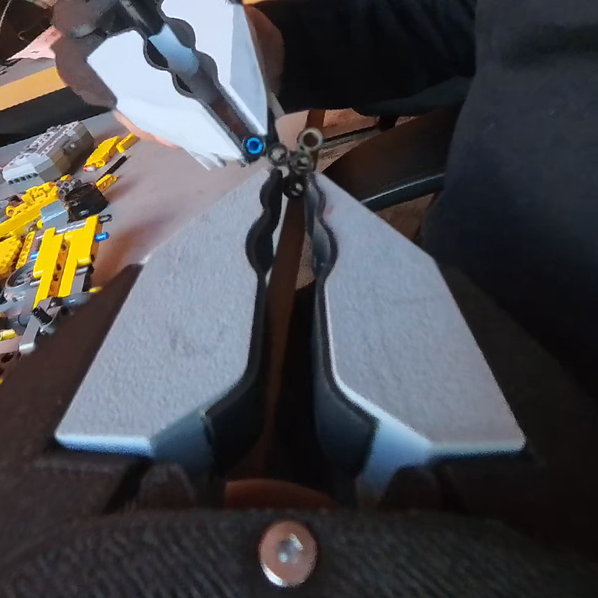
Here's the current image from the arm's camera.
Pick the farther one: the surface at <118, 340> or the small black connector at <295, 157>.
the small black connector at <295, 157>

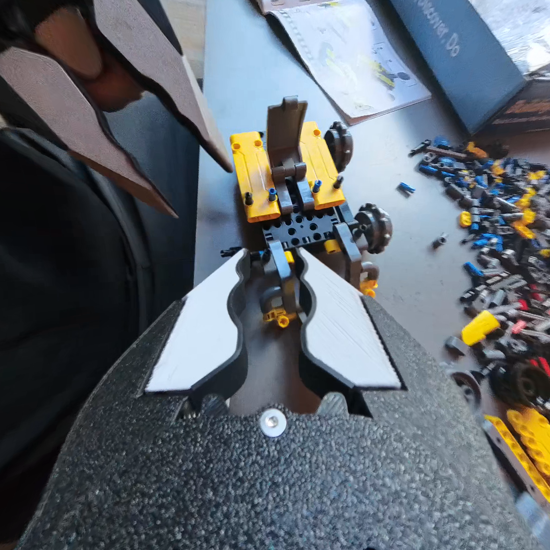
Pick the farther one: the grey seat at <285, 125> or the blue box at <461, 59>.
the blue box

